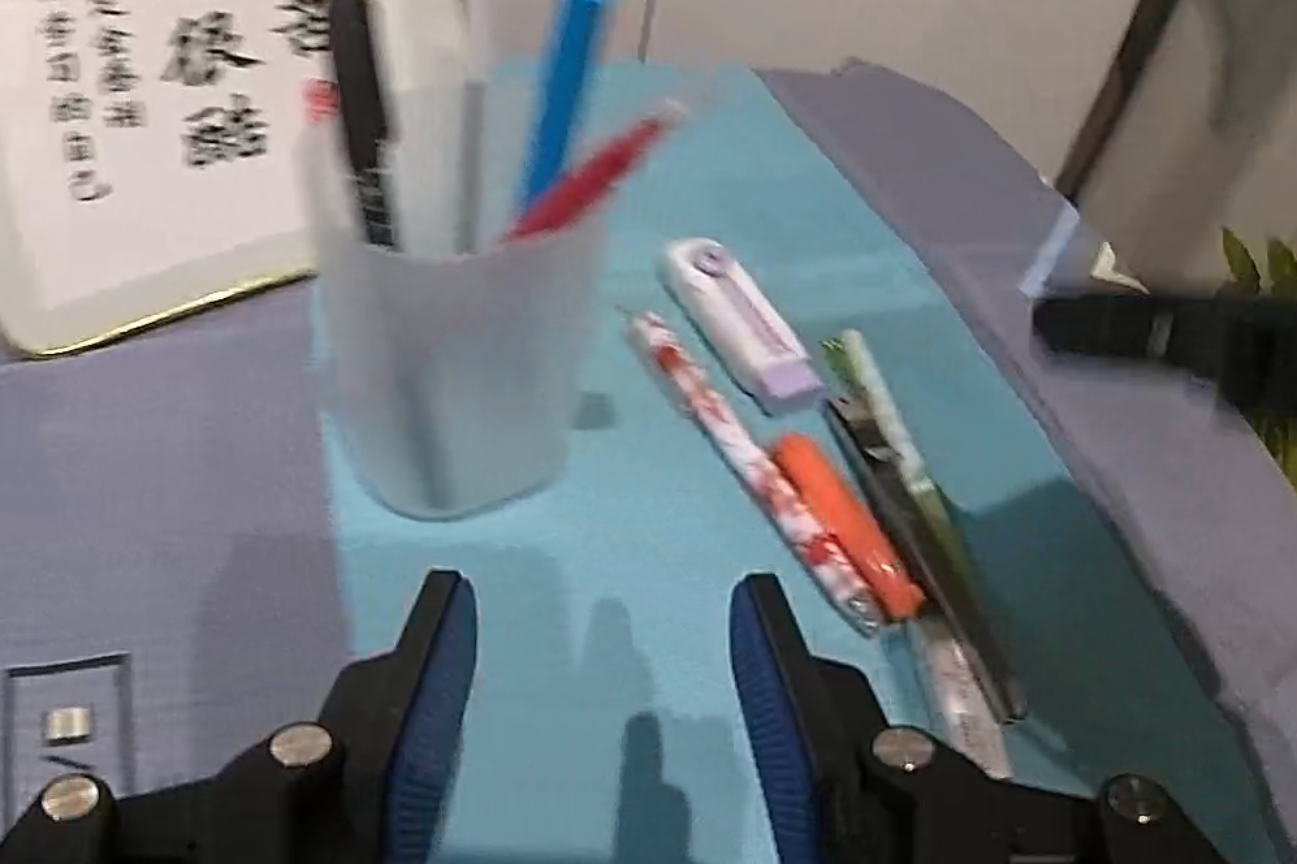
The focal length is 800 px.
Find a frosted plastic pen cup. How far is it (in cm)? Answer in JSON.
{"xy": [453, 358], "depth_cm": 17.4}
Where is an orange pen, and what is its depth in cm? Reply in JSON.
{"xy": [800, 457], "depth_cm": 23.9}
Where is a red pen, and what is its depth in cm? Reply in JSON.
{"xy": [597, 176], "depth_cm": 16.6}
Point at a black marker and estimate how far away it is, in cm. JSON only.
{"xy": [351, 17], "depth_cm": 16.5}
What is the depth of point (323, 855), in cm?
6.4
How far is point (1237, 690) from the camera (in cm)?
20.5
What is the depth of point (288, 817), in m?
0.065
